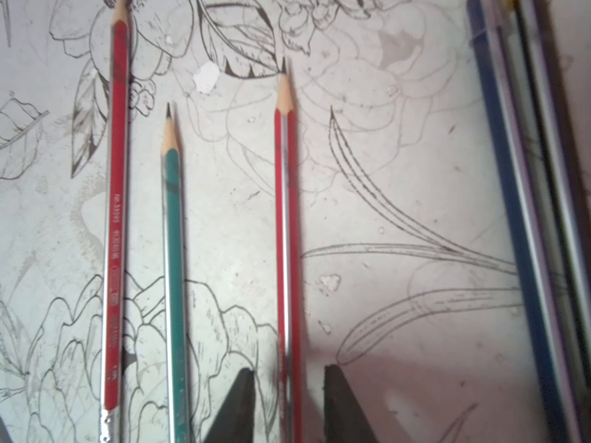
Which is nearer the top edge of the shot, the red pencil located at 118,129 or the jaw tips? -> The red pencil located at 118,129.
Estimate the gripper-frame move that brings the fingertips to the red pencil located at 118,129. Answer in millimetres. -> 72 millimetres left, 59 millimetres up, 67 millimetres forward.
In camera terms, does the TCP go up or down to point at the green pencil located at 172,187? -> Up.
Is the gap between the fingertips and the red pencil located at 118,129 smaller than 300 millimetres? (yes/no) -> Yes.
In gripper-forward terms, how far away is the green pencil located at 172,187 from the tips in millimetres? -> 47 millimetres.
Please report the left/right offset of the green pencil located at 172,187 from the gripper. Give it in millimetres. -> 45 millimetres left.
